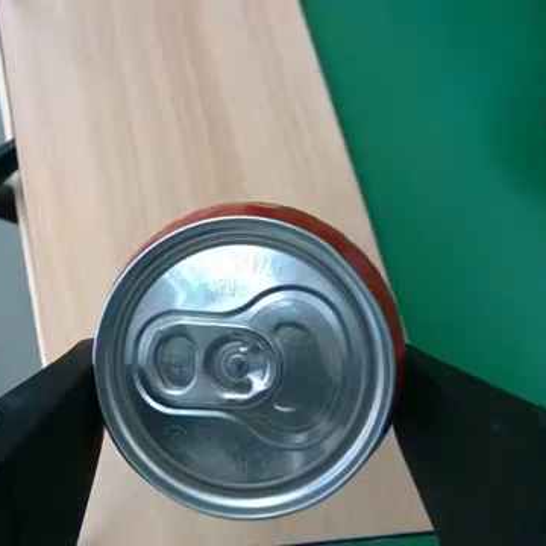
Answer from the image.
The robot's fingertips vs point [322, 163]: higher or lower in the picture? In the picture, the robot's fingertips appear lower than point [322, 163].
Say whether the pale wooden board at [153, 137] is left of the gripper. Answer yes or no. Yes.
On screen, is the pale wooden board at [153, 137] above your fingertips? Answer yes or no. Yes.
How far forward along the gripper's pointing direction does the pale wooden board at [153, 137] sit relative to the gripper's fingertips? Roughly 19.7 cm.
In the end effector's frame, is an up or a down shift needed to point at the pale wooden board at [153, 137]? It's up.
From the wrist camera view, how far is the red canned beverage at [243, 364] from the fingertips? My estimate: 2.3 cm.
